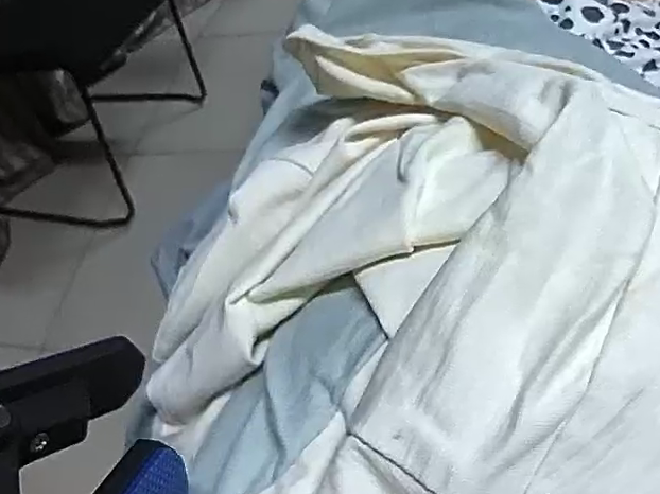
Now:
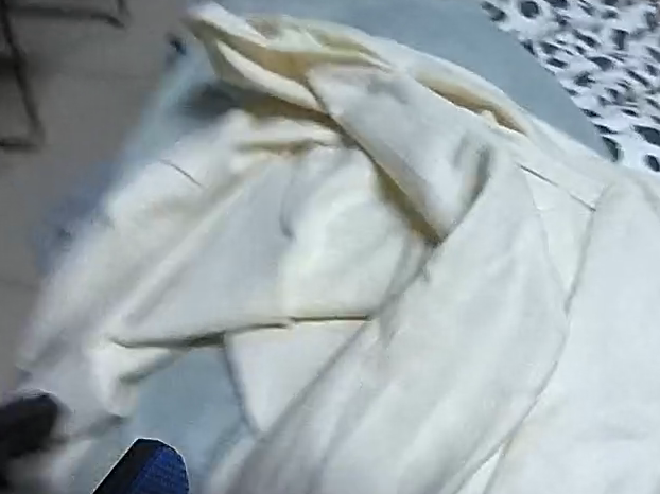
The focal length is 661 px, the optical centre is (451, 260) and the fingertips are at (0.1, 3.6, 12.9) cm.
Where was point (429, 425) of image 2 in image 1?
[547, 288]
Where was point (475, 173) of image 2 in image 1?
[560, 99]
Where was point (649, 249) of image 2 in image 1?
out of view
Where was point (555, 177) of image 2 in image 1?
[631, 111]
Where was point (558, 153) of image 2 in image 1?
[632, 98]
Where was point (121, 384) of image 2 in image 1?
[256, 337]
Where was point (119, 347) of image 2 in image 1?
[254, 304]
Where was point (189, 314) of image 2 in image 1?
[321, 260]
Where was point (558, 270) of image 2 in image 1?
[642, 168]
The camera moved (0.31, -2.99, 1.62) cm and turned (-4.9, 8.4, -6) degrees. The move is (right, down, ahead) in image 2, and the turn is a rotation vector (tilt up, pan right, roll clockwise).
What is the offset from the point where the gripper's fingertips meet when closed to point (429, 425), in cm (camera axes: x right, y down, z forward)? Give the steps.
Match in image 1: (547, 288)
Lens distortion: small
Without the rotation = (547, 288) rotated by (4.9, -8.4, 6) degrees = (449, 236)
Parallax in y = 236 - 425 = -189 px
Pixels from centre = 236 - 260 = -24 px
Depth = (focal length × move down - pixels from centre × move ahead) / parallax = (661 × (-2.99) - (-24) × 1.62) / (-189) = (-1976.39 - (-38.88)) / (-189) = -1937.51 / (-189) = 10.3 cm
Right of the camera = (x - centre x) × depth / focal length = (429 - 451) × 10.3 / 661 = -0.3 cm
Down from the camera = (y - centre y) × depth / focal length = (425 - 260) × 10.3 / 661 = 2.6 cm
From the fingertips = (right, down, depth) - fingertips = (-0.3, 2.6, 10.3) - (0.1, 3.6, 12.9) = (-0.4, -1.0, -2.6) cm
Between the fingers? maybe
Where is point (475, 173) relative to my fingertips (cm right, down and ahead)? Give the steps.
Match in image 1: (560, 99)
Lens distortion: small
Without the rotation = (560, 99) rotated by (4.9, -8.4, 6) degrees = (483, 48)
Parallax in y = 48 - 173 = -125 px
Pixels from centre = 48 - 260 = -212 px
Depth = (focal length × move down - pixels from centre × move ahead) / parallax = (661 × (-2.99) - (-212) × 1.62) / (-125) = (-1976.39 - (-343.44)) / (-125) = -1632.95 / (-125) = 13.1 cm
Right of the camera = (x - centre x) × depth / focal length = (475 - 451) × 13.1 / 661 = 0.5 cm
Down from the camera = (y - centre y) × depth / focal length = (173 - 260) × 13.1 / 661 = -1.7 cm
From the fingertips = (right, down, depth) - fingertips = (0.5, -1.7, 13.1) - (0.1, 3.6, 12.9) = (0.4, -5.3, 0.2) cm
Between the fingers? no
